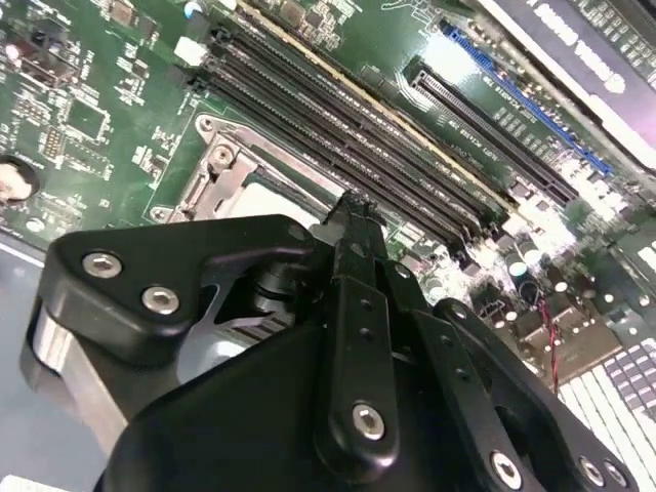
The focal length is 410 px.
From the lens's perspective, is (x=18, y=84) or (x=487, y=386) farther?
(x=18, y=84)

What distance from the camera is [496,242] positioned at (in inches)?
7.01

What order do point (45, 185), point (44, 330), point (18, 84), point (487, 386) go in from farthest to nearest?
point (45, 185) → point (18, 84) → point (487, 386) → point (44, 330)

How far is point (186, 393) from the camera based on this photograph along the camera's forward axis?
6.2cm

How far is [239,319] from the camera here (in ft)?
0.35

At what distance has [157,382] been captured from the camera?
69mm

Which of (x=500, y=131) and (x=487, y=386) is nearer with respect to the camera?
(x=487, y=386)

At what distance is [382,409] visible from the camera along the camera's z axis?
0.217ft

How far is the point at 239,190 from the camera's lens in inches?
7.26

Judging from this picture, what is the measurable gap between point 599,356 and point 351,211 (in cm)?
14.8

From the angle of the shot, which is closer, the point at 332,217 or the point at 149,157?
the point at 332,217

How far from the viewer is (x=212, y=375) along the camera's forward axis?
6.7cm

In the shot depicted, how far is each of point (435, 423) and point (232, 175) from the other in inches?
5.38

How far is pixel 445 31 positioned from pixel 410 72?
0.02 metres

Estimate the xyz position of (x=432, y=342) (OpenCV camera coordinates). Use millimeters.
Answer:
(23, 22, 89)

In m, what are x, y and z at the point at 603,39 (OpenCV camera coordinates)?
(0.060, -0.044, 0.087)

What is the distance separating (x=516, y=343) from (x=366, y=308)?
0.16 metres

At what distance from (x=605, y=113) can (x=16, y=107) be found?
21.8 cm

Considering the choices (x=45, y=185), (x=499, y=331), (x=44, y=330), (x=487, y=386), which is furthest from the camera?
(x=499, y=331)

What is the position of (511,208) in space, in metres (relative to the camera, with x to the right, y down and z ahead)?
(0.075, -0.014, 0.163)

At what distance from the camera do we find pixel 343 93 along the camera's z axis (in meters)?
0.16

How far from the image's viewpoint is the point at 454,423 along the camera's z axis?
7.0 centimetres

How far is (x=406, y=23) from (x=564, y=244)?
0.13 m
